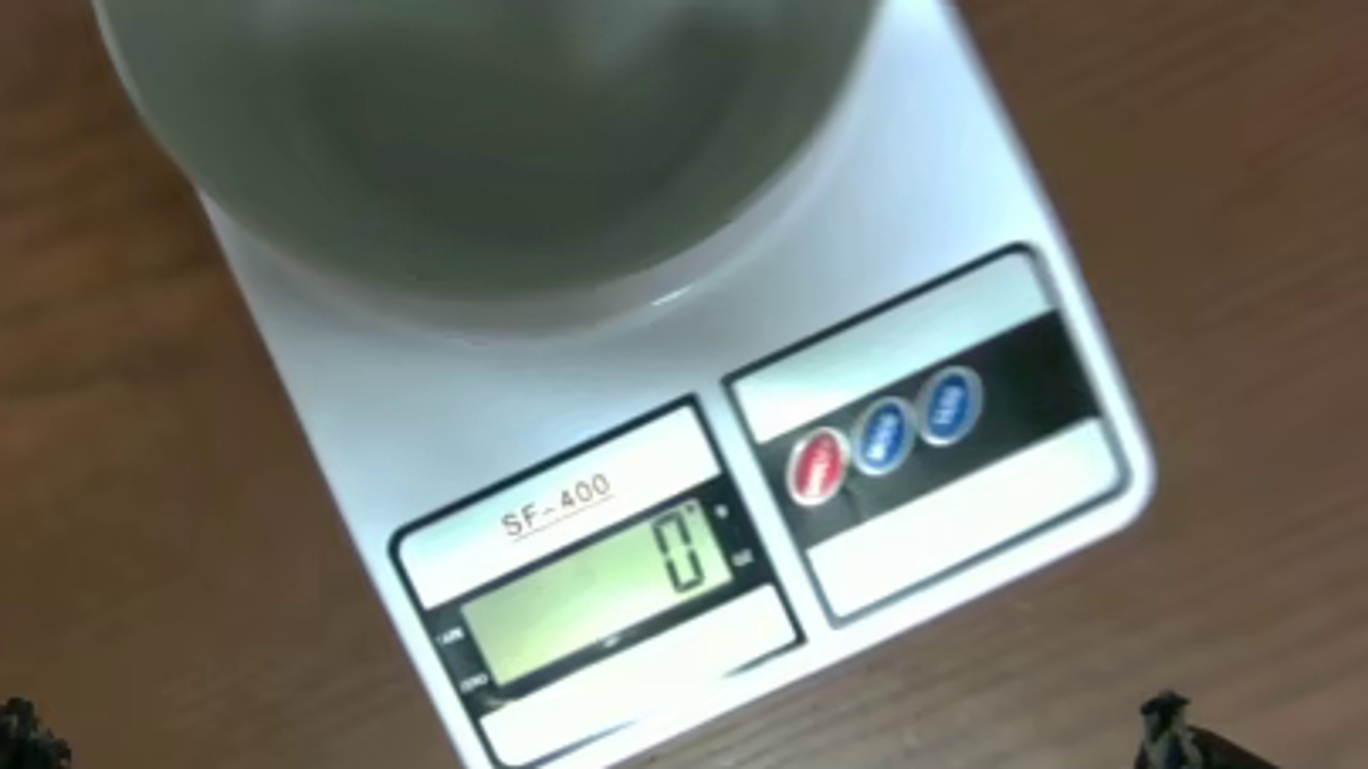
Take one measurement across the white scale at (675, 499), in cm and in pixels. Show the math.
True span: about 15.2 cm
Opposite edges: (347, 519), (1051, 210)
Span in pixels = sqrt((1051 - 347)^2 + (519 - 210)^2) = 769 px
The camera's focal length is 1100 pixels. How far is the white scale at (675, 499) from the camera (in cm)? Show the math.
Depth = focal length * true span / span in pixels = 1100 * 15.2 / 769 = 21.7 cm
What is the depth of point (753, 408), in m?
0.218
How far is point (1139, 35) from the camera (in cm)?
24.0
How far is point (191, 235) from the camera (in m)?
0.242
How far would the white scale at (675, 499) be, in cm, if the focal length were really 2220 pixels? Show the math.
Depth = focal length * true span / span in pixels = 2220 * 15.2 / 769 = 43.9 cm
